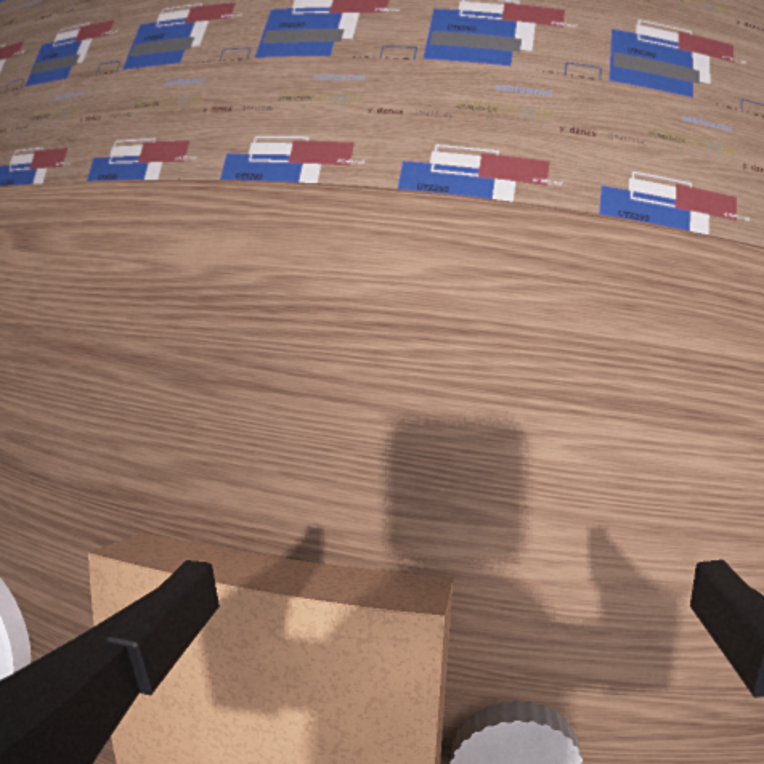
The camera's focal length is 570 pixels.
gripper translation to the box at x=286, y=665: 66 mm left, 79 mm down, 81 mm forward
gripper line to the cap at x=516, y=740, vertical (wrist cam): 130 mm down
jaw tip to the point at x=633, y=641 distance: 170 mm
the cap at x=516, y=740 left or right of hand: right
